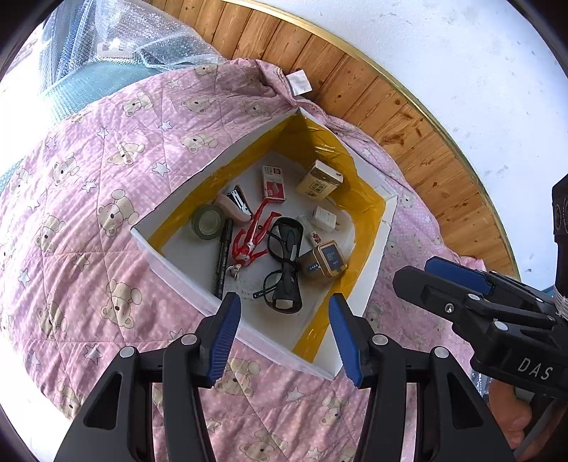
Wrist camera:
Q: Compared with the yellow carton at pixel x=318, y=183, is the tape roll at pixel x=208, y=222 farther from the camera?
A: no
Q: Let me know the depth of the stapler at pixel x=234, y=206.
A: Approximately 30.3 cm.
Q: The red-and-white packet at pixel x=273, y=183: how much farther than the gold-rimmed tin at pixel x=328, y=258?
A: Approximately 5.9 cm.
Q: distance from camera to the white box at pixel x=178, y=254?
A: I'd say 25.9 cm.
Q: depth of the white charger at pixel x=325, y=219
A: 37.0 cm from the camera.
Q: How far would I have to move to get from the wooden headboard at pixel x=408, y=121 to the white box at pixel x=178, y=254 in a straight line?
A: Straight line: 55.4 cm.
